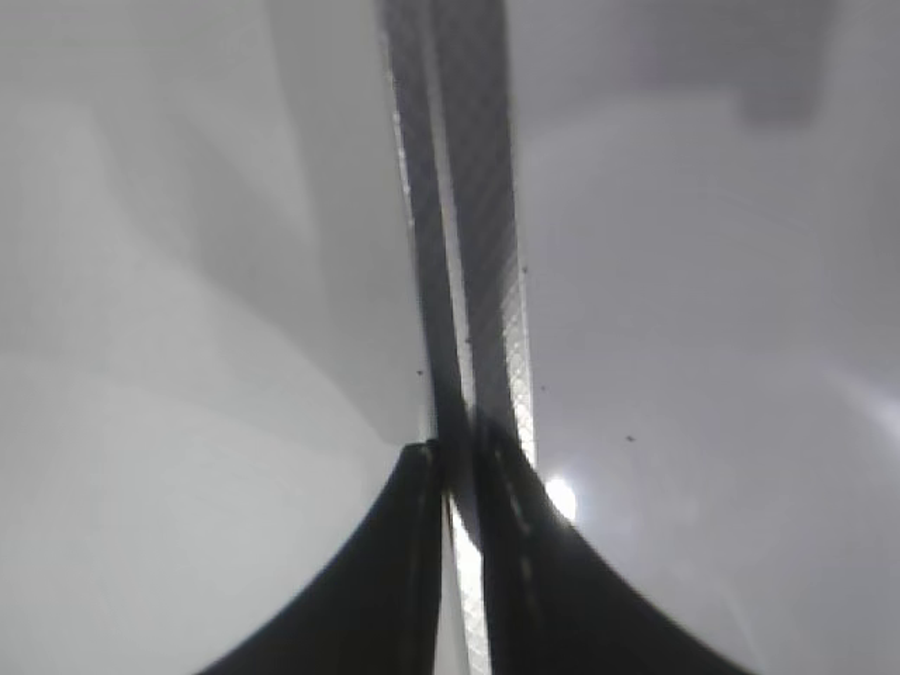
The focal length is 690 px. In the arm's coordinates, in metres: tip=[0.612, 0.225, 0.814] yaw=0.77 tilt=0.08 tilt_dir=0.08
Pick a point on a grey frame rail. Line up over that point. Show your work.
Grey frame rail: at (471, 211)
Spot straight below the gripper: (459, 458)
Offset right in the picture: about 0.002 m
Offset up in the picture: about 0.050 m
Picture right, in the arm's axes = (cos(yaw), sin(yaw)) = (cos(0.77), sin(0.77)) = (0.718, 0.696)
Picture up, in the arm's axes = (-sin(yaw), cos(yaw)) = (-0.696, 0.718)
Move = offset right * picture right + offset up * picture up = 0.002 * (0.718, 0.696) + 0.050 * (-0.696, 0.718) = (-0.033, 0.037) m
Target = tip + move = (0.612, 0.225) + (-0.033, 0.037) = (0.579, 0.262) m
Length of the move = sqrt((-0.033)^2 + 0.037^2) = 0.050 m
Lined up before moving (within 0.02 m)? 0.050 >= 0.02, so no
